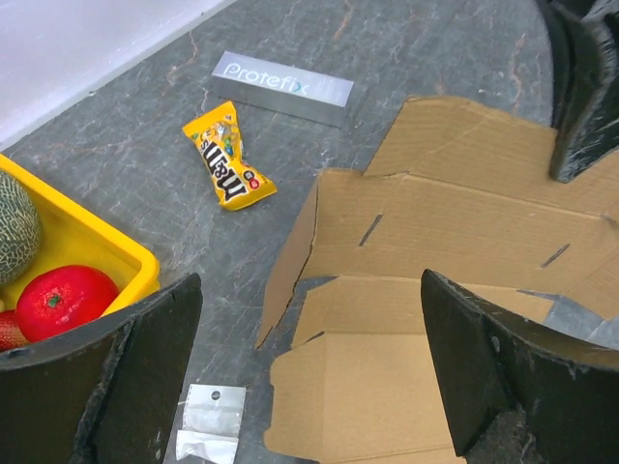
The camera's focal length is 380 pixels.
Operator: If you pull the small white bag at x=209, y=425 toward the centre of the photo, on which side of it are you, left or right?
Robot: right
Operator: Could the gripper sweep through the whole left half of the photo and hit the part of the small white bag at x=209, y=425?
Robot: yes
